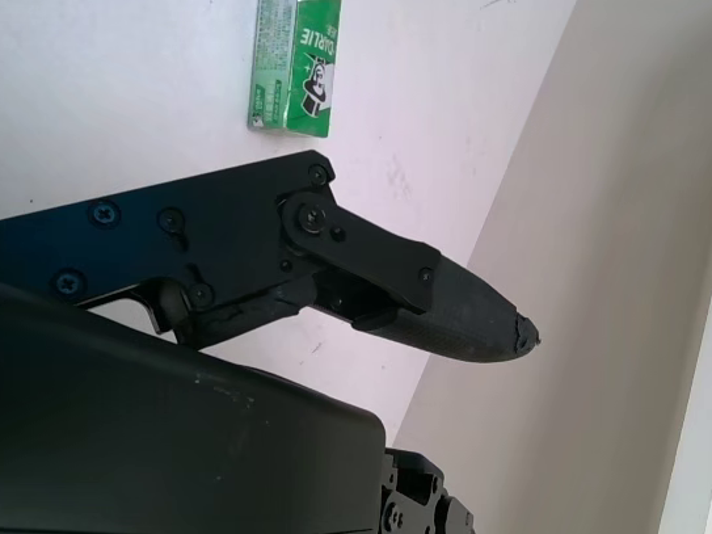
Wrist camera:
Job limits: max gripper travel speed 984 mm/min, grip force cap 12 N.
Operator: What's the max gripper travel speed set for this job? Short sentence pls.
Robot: The max gripper travel speed is 984 mm/min.
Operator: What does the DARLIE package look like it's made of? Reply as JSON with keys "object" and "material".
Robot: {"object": "DARLIE package", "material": "thin printed cardboard"}
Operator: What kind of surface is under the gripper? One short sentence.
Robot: It's a plain, whitish flat surface with a few small marks on it.
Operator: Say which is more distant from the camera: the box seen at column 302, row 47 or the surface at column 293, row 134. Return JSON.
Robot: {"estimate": "surface at column 293, row 134"}
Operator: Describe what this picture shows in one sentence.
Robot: A black robotic gripper with screwed-together finger links extends over a whitish surface, with a small green and white DARLIE box lying near the top edge.
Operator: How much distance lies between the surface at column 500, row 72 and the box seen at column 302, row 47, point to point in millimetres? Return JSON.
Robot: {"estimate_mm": 354}
